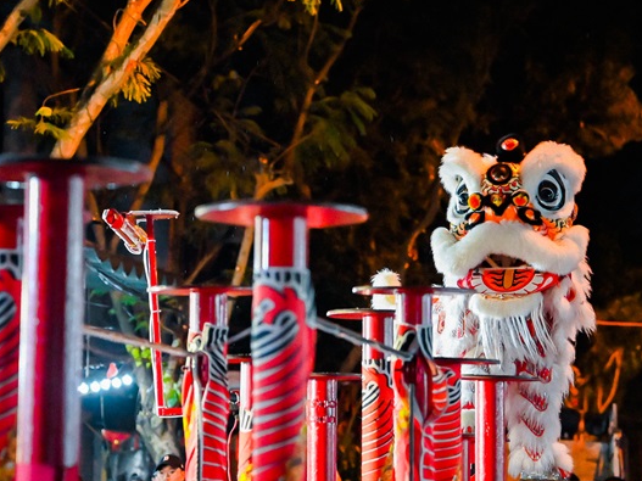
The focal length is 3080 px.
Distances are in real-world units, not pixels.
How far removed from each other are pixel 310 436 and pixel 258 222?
327 inches

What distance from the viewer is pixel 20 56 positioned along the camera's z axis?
3603cm

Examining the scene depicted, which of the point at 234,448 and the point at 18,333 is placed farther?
the point at 234,448

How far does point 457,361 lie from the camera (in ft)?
45.0

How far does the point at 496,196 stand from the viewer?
65.9 feet

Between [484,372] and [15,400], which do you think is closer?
[15,400]

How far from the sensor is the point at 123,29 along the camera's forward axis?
2484 centimetres

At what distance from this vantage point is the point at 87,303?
37689 millimetres

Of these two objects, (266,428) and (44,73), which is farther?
(44,73)

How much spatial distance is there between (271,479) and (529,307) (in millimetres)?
10682

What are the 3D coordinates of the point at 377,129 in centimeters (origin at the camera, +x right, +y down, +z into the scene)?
(72, -143, 3963)

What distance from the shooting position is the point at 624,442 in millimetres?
58992

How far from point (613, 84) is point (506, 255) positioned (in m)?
24.6

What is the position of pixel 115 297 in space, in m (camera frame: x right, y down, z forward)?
(-2.32, 0.64, 34.57)

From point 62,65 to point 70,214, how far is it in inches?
1156

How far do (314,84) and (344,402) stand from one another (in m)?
5.59

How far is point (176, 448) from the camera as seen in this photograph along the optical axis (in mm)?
33311

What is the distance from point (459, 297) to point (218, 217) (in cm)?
1078

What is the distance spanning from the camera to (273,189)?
3377 cm

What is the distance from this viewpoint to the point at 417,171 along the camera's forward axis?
39766 millimetres

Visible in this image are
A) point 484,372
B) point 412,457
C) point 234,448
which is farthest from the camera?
point 234,448

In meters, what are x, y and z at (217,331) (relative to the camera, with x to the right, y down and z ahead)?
(-0.41, 0.36, 12.27)

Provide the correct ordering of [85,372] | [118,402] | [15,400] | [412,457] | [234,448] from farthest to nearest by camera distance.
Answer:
1. [118,402]
2. [85,372]
3. [234,448]
4. [412,457]
5. [15,400]
